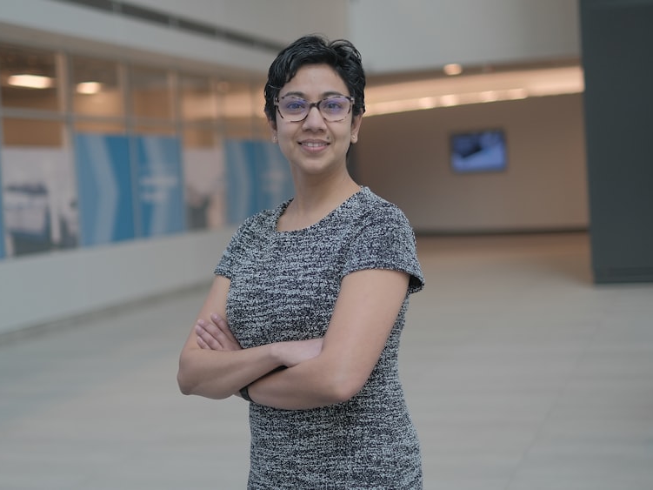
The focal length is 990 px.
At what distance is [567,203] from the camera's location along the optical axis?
26628 millimetres

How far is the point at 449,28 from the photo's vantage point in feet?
62.9

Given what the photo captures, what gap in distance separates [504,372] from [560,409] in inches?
58.3

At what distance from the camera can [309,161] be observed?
7.23 ft

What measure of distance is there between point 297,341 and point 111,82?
13.4m

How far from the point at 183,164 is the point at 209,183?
3.24ft

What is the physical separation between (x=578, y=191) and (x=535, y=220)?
1.39 metres

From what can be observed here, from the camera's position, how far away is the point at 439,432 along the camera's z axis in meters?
6.67

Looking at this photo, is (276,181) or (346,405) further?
(276,181)

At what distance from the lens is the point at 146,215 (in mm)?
15609

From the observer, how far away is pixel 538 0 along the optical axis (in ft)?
60.0

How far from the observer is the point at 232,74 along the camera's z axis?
18495 mm

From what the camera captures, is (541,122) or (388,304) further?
(541,122)

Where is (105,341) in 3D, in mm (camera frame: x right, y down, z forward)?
(-2627, 1149, 11654)

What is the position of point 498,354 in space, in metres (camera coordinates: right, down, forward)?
(1.66, 1.05, 9.57)

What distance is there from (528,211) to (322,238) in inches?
1005

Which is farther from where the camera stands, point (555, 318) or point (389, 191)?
point (389, 191)

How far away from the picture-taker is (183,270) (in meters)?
16.5

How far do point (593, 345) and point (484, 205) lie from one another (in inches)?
714

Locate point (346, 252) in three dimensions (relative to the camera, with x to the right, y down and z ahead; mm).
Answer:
(43, 17, 2120)

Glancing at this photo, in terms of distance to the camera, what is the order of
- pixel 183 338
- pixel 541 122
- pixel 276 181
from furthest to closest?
pixel 541 122 → pixel 276 181 → pixel 183 338

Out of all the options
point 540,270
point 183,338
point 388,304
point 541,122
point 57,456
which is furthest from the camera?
point 541,122

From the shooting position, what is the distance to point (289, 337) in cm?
219
